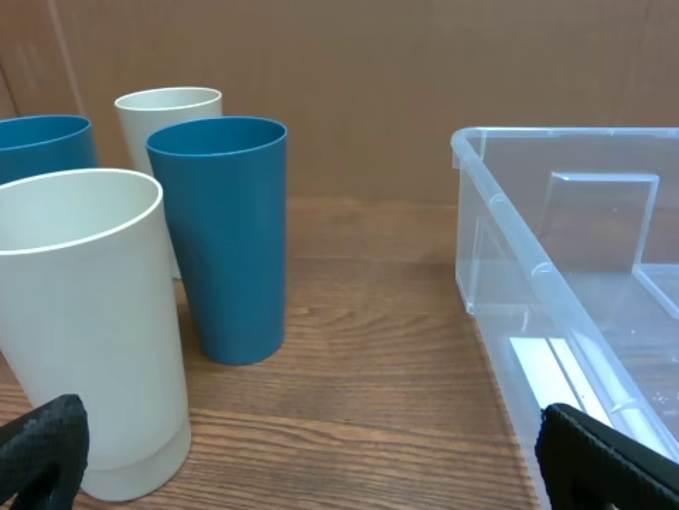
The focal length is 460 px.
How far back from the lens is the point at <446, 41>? It's about 20.4 inches away.
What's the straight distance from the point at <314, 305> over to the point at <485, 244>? Somewhere around 6.7 inches.
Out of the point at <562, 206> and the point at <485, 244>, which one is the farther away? The point at <562, 206> is deeper.
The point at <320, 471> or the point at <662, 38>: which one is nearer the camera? I'd say the point at <320, 471>.
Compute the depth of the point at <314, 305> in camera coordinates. It's roughly 16.2 inches from the lens.
